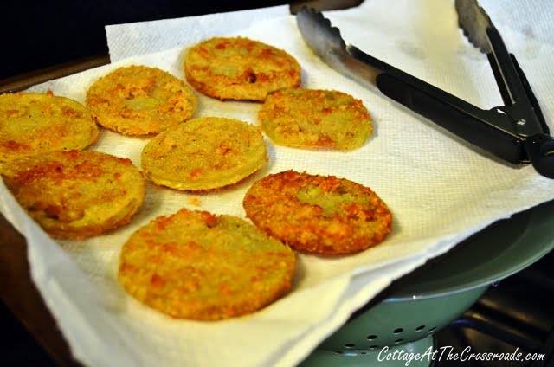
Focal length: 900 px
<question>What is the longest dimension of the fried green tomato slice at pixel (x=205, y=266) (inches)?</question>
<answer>2.9</answer>
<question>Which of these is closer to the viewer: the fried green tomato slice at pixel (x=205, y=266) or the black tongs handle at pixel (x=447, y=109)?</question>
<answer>fried green tomato slice</answer>
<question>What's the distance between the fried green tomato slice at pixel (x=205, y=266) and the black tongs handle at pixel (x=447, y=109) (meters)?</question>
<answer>0.167</answer>
